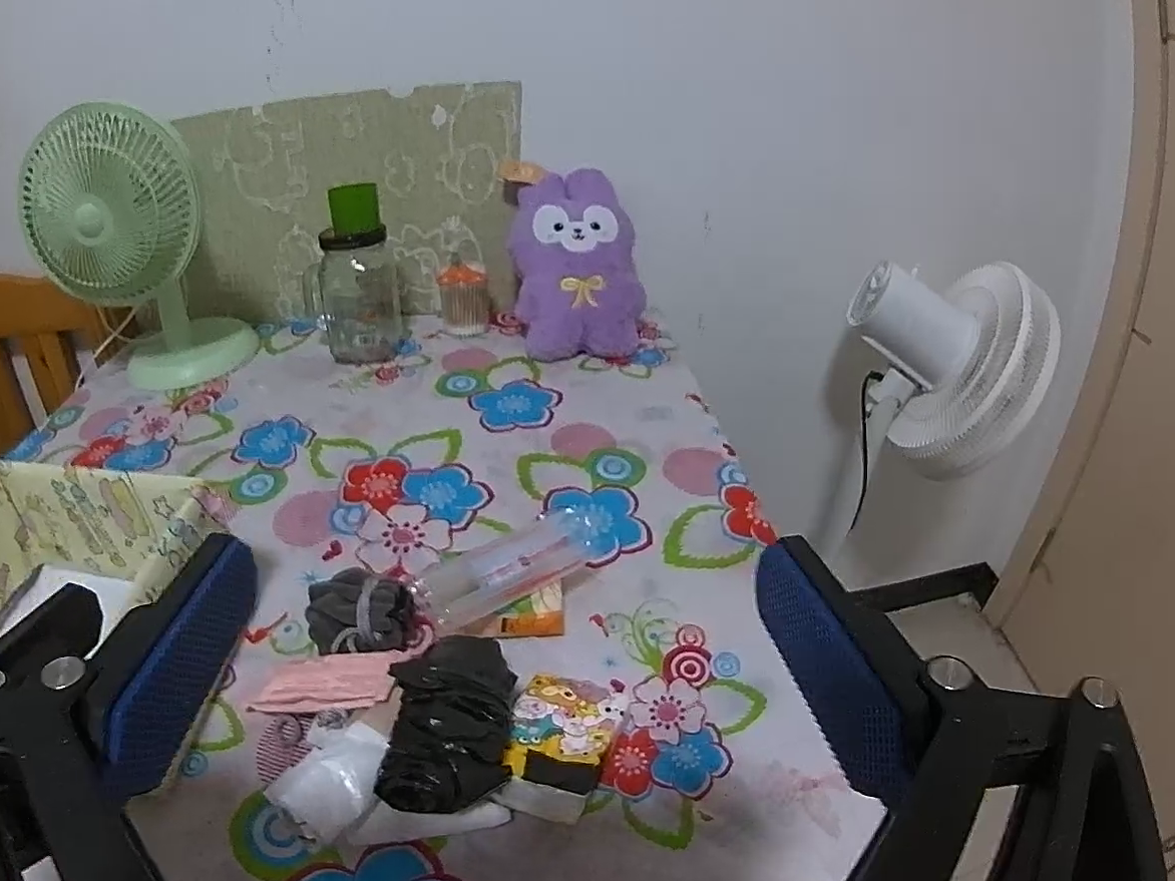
If a strip of tape covers one side edge of the picture far enough to hide the green fan but not the purple plush bunny, which edge is it on: right or left? Return JSON.
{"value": "left"}
Reading the picture like a line of English text, which of the purple plush bunny or the green fan would you reach first? Return JSON.
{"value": "the green fan"}
